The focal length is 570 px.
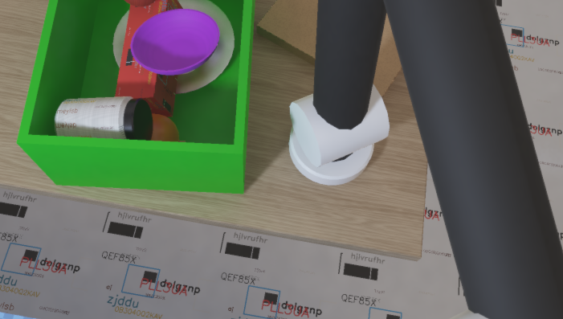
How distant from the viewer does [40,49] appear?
800mm

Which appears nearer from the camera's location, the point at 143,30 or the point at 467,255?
the point at 467,255

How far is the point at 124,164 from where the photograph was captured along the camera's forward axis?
80.7cm

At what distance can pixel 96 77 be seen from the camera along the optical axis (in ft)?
3.202

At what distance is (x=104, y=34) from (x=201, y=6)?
182 mm

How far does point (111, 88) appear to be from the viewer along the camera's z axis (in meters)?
0.969

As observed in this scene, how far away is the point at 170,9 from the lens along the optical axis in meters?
0.922

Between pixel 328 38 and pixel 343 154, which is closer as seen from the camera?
pixel 328 38

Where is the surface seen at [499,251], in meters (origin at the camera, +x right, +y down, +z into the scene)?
(0.161, 0.068, 0.423)

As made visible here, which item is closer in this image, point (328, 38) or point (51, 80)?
point (328, 38)

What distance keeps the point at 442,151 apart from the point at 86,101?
551mm

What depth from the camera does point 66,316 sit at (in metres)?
1.616

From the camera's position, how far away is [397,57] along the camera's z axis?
99.8 centimetres

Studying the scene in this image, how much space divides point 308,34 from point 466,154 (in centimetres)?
62.8

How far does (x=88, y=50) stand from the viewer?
992 millimetres

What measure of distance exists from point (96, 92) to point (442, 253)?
1.191 metres

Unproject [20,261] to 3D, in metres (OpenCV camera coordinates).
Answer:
(-0.769, 0.300, 1.665)
